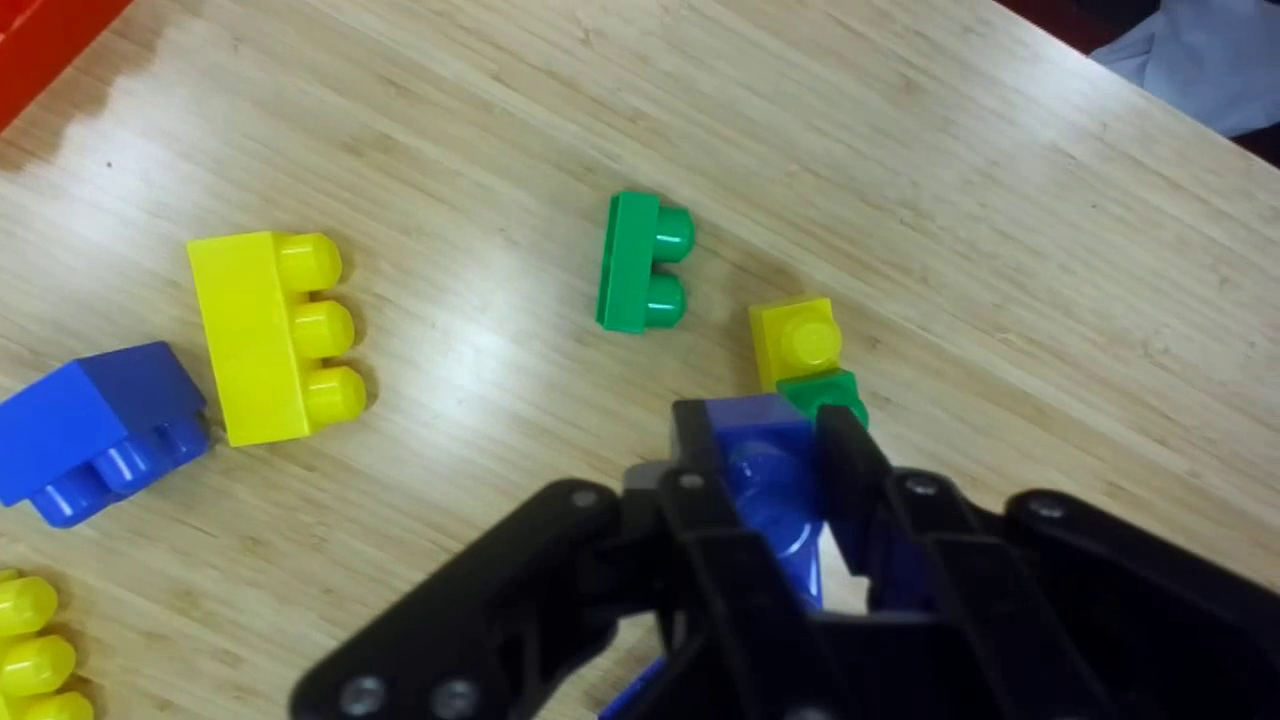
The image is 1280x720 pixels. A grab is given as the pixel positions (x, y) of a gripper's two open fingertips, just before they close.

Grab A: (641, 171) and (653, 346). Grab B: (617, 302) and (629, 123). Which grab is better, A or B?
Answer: A

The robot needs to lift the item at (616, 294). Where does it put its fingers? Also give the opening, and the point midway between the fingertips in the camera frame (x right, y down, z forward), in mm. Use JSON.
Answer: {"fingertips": [[589, 256], [708, 272]], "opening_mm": 59, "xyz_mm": [4, -48, 358]}

